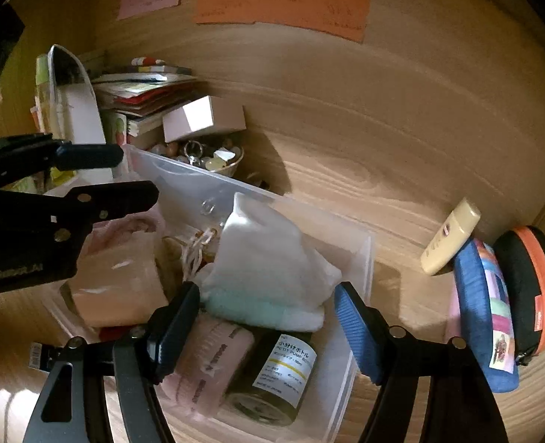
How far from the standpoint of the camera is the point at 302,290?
0.141 meters

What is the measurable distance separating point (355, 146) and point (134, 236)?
0.765ft

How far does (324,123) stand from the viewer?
237 millimetres

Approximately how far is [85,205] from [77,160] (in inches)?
1.94

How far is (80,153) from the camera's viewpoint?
97 millimetres

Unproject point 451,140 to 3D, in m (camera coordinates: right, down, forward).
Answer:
(0.195, -0.089, 0.183)

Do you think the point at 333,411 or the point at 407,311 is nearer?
the point at 333,411

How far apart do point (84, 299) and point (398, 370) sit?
16.3 centimetres

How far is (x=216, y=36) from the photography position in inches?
8.17

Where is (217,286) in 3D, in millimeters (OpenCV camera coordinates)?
(-33, 38, 130)

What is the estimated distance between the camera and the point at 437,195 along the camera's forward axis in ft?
0.737

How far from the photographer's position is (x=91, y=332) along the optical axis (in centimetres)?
10.6

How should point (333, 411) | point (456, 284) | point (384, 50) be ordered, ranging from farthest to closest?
point (456, 284) → point (384, 50) → point (333, 411)

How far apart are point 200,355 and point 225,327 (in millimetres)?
22

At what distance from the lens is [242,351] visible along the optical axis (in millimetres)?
99

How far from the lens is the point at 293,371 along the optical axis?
0.105 m

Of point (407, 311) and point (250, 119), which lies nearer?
point (407, 311)

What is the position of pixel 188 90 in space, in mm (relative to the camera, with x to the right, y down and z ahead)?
(-102, -162, 238)

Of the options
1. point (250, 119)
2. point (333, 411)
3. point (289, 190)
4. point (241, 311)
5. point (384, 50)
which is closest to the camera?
point (333, 411)

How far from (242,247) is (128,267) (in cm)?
7.3

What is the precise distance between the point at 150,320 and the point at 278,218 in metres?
0.105

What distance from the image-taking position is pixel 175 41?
0.222m

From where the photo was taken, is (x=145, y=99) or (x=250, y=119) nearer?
(x=145, y=99)
